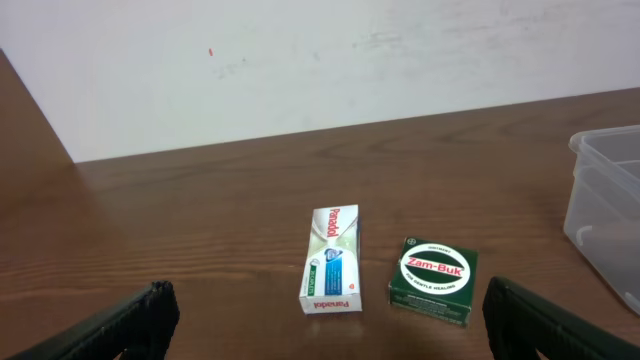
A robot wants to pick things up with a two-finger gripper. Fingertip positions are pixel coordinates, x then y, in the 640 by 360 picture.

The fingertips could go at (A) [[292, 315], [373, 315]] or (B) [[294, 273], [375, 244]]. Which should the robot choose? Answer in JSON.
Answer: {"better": "B", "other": "off_balance"}

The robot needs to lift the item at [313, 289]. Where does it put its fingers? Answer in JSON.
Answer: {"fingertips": [[301, 262], [370, 259]]}

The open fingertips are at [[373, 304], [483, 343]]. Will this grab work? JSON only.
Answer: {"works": false, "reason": "slips"}

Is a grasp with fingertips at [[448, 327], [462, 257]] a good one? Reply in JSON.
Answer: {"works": true}

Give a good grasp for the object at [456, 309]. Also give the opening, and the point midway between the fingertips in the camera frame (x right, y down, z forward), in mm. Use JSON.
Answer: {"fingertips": [[387, 269], [488, 294]], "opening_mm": 84, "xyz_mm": [98, 87, 282]}

